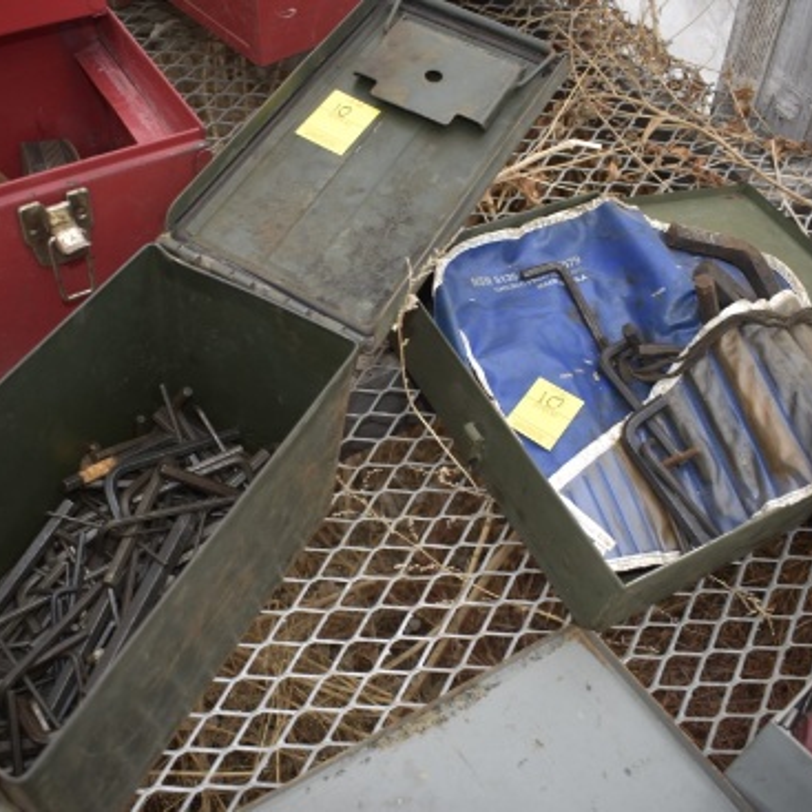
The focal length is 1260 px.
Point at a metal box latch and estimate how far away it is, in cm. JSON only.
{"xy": [60, 237], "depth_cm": 89.7}
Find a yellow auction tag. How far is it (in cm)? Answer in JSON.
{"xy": [337, 122], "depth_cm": 96.3}
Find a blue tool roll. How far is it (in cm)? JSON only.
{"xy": [695, 414], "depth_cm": 88.8}
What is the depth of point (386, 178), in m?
0.939
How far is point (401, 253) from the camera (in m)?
0.900
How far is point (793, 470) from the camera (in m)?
0.842
